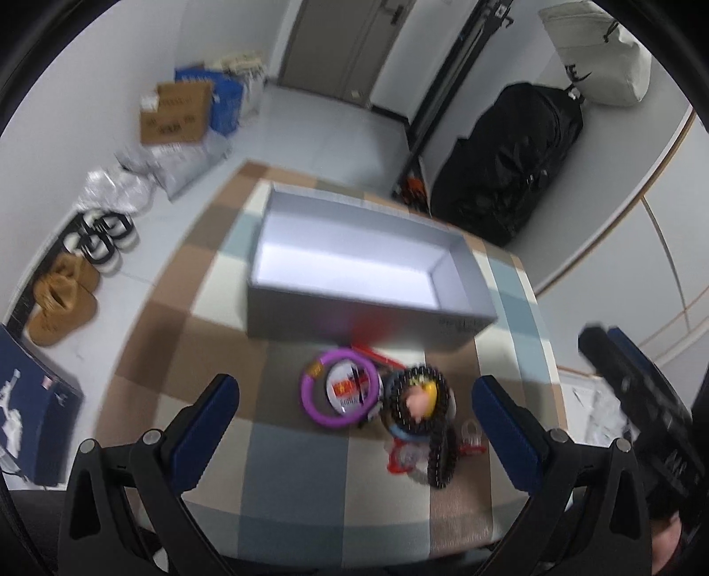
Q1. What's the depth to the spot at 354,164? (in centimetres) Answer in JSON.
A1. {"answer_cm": 123.9}

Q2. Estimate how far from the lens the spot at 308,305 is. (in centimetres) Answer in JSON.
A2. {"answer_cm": 15.3}

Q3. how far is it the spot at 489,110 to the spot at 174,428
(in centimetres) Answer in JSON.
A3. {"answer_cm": 70.9}

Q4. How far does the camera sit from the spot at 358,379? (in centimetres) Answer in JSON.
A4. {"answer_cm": 18.5}

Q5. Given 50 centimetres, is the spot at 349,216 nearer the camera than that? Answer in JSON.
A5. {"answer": true}

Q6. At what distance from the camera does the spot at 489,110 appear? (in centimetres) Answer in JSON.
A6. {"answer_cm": 45.0}

